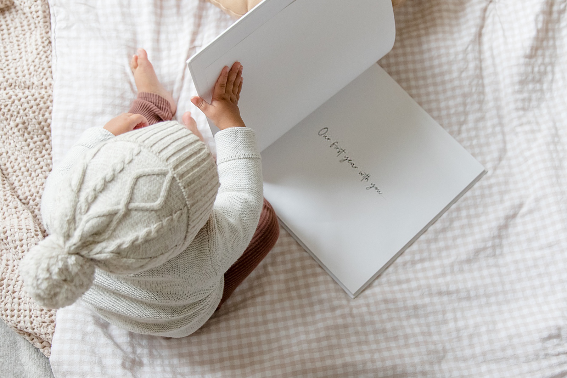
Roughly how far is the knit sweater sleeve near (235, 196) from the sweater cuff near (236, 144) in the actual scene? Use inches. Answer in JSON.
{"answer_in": 2.8}
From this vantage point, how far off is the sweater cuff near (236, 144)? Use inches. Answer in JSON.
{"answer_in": 29.6}
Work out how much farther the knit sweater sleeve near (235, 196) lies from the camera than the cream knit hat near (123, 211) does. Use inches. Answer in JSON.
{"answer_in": 6.7}
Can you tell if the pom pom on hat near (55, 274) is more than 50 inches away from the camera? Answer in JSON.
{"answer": false}
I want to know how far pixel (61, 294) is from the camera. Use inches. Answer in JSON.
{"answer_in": 21.1}
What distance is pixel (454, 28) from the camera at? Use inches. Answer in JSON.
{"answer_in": 37.1}
